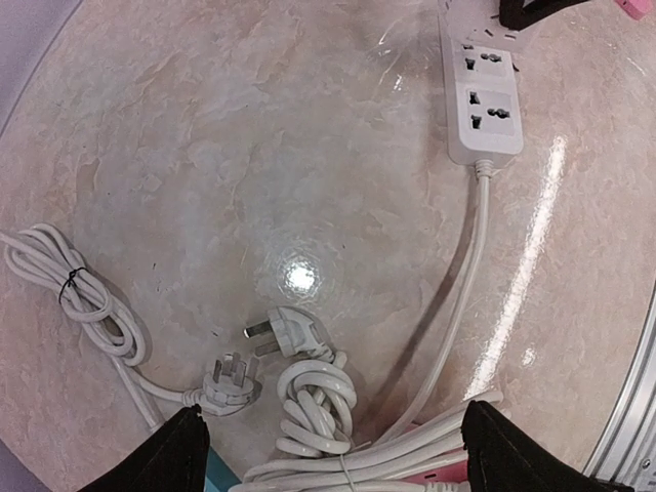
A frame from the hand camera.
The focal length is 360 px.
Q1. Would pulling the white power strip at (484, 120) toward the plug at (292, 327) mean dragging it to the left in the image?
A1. yes

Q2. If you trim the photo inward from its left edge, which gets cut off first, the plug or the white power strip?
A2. the plug

